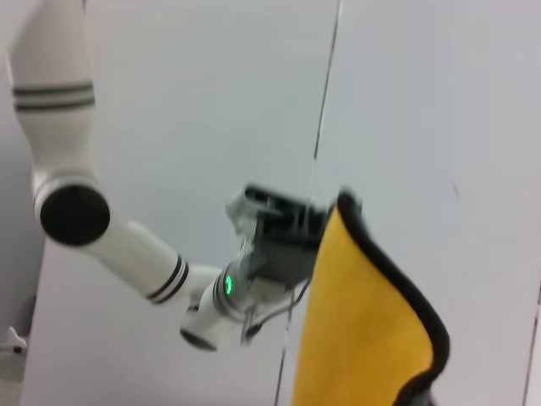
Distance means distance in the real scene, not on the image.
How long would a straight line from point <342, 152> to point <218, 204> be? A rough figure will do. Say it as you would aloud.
two hundred six millimetres
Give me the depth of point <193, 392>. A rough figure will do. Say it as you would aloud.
seven hundred ninety-eight millimetres
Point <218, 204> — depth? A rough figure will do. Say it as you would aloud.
seven hundred eighty-seven millimetres
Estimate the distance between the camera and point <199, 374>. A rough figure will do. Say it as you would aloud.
seven hundred ninety-eight millimetres
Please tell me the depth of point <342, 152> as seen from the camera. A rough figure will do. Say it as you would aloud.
seven hundred ninety-four millimetres
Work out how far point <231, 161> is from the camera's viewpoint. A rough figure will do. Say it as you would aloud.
seven hundred eighty-six millimetres
